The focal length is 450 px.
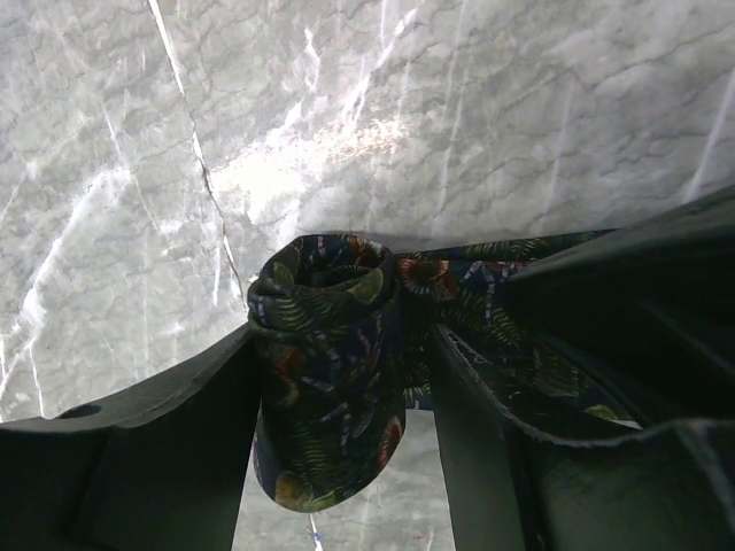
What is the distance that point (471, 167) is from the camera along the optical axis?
150 mm

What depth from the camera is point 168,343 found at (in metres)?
0.20

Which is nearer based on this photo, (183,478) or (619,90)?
(183,478)

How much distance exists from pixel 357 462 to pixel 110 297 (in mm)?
142

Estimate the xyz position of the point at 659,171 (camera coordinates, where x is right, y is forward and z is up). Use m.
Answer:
(0.090, 0.137, 0.033)

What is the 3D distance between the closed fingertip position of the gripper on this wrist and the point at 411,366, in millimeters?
29

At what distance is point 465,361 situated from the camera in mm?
107

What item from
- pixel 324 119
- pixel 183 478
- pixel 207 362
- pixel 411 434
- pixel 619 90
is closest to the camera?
pixel 183 478

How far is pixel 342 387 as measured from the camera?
0.12 m

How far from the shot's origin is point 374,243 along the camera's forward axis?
15.6 cm

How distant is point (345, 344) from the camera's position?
11.4 centimetres

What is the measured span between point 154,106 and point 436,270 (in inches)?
4.89

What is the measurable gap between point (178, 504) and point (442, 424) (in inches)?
2.79

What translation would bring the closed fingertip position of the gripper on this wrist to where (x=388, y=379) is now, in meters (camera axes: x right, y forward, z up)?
(0.012, -0.020, -0.011)

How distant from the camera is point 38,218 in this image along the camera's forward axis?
0.20 metres

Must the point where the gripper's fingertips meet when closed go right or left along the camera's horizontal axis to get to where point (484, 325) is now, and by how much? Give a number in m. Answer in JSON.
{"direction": "right", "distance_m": 0.045}

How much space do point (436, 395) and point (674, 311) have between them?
0.07 metres

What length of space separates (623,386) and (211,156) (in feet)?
0.50

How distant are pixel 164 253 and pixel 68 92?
74mm

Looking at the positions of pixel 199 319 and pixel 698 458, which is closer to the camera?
pixel 698 458

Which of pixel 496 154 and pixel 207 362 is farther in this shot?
pixel 496 154

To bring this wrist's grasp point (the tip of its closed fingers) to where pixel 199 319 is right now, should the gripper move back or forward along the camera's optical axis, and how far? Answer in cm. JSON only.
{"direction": "forward", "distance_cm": 4.3}

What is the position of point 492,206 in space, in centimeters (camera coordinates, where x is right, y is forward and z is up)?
(4.3, 15.1, 2.4)

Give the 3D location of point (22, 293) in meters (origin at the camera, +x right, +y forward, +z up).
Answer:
(-0.165, 0.213, -0.007)

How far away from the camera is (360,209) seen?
163mm

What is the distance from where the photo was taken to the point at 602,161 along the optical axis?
14.0cm

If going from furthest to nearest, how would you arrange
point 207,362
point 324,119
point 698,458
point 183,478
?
point 324,119
point 207,362
point 183,478
point 698,458
